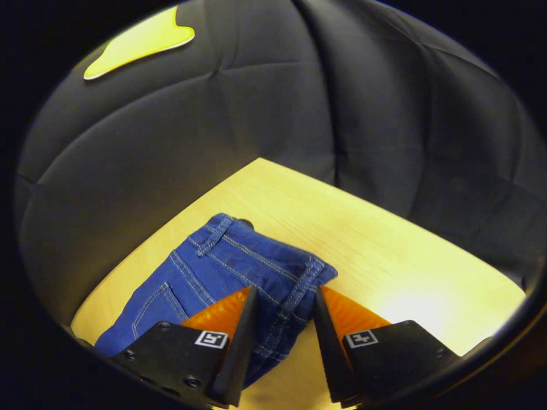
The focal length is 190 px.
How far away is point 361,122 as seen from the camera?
1.369ft

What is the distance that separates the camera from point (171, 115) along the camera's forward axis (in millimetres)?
210

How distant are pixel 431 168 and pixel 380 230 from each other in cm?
44.7

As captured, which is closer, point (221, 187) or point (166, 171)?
point (166, 171)

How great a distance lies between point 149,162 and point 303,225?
252mm

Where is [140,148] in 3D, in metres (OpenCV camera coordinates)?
(-0.195, -0.095, 0.202)

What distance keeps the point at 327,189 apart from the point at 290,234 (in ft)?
0.33

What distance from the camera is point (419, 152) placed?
389 mm

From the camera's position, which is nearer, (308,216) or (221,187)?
(308,216)

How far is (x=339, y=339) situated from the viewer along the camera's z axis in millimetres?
54

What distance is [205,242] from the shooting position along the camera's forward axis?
0.23 m

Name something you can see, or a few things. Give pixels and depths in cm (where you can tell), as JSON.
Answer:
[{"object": "bench", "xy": [399, 262]}, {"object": "waist", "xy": [308, 279], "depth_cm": 14.5}]

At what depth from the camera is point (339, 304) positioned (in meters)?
0.09

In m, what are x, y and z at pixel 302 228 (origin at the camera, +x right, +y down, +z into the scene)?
(0.037, 0.034, 0.226)

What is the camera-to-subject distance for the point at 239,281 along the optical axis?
0.17m

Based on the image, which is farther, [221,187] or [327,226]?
[221,187]

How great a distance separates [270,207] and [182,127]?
0.650 feet

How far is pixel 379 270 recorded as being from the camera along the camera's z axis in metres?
0.16
